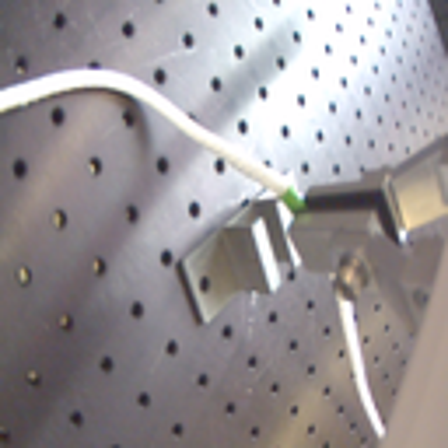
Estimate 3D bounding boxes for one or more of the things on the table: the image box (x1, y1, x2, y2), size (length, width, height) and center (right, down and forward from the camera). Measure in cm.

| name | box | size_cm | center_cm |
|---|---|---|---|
| metal bracket | [182, 200, 298, 322] | [6.0, 3.2, 2.9] | [1.2, 1.3, 18.8] |

